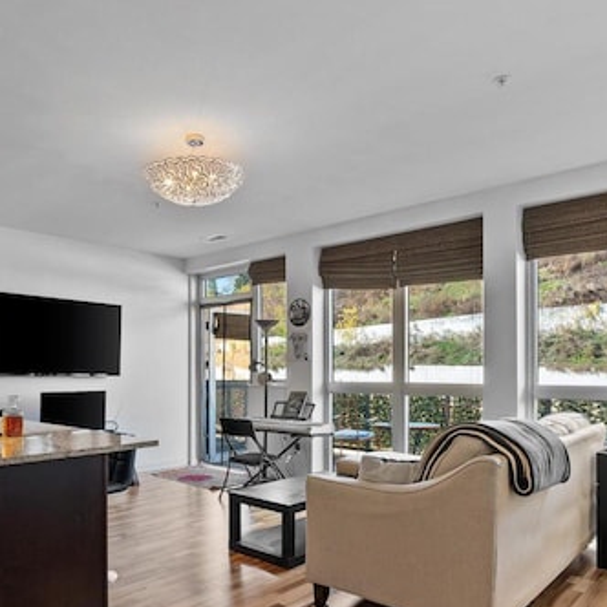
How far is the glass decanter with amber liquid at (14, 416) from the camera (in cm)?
303.9
